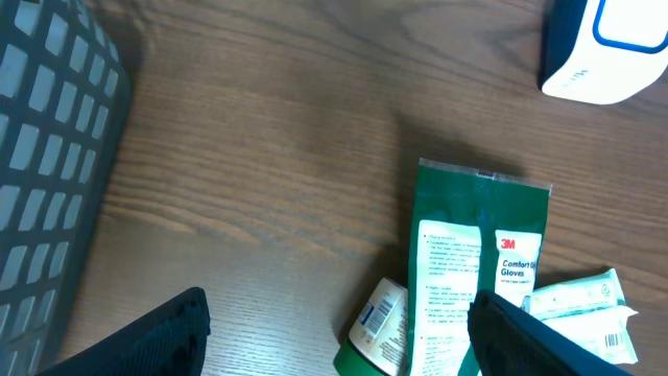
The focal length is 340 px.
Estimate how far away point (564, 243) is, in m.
0.336
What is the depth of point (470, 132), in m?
0.344
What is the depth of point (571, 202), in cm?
34.2
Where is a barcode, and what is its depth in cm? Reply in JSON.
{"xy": [381, 312], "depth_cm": 26.1}
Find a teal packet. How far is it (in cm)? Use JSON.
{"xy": [478, 224], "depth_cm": 25.7}
